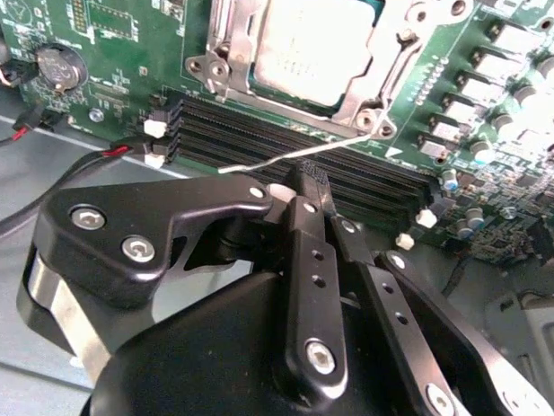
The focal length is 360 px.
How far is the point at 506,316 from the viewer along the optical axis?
178 millimetres

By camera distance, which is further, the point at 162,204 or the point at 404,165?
the point at 404,165

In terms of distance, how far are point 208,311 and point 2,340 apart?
0.11 metres

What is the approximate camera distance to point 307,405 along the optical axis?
0.06 meters

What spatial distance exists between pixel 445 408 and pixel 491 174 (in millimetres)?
145

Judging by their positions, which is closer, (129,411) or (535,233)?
(129,411)

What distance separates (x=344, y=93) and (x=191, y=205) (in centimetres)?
9.4

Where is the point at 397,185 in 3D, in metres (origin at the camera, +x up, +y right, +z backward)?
(0.012, 0.063, -0.187)

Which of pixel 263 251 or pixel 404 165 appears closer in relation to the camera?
pixel 263 251

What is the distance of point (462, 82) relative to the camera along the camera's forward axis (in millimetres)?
144

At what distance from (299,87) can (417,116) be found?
5.6 cm

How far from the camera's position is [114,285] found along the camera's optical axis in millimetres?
67

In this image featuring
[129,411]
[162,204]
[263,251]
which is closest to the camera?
[129,411]

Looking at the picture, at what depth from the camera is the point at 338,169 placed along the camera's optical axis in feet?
0.60

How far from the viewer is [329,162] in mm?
185

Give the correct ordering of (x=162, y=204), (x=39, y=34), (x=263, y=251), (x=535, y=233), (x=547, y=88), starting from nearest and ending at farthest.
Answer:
(x=162, y=204), (x=263, y=251), (x=547, y=88), (x=39, y=34), (x=535, y=233)

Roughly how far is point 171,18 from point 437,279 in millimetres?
192

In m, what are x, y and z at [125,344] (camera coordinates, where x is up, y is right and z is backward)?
(-0.023, -0.026, -0.059)

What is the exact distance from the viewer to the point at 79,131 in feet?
0.67

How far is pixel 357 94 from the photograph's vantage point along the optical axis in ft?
0.50

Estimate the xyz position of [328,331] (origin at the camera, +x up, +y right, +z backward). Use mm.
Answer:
(-24, 10, -70)

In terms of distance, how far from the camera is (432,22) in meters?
0.13
